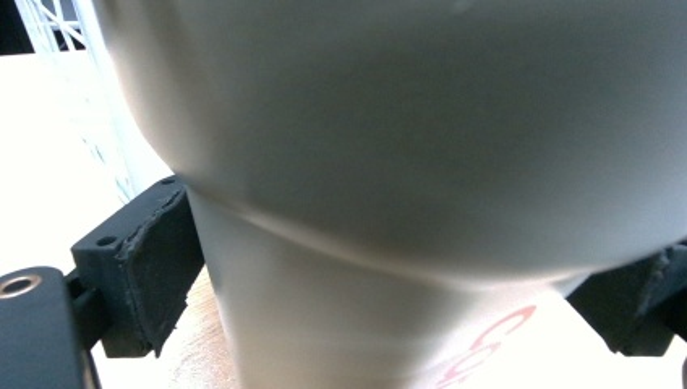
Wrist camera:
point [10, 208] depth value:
17.2 centimeters
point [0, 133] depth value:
21.6 centimeters
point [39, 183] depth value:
18.8 centimeters
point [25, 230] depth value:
16.3 centimeters
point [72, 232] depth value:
16.5 centimeters
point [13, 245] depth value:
15.5 centimeters
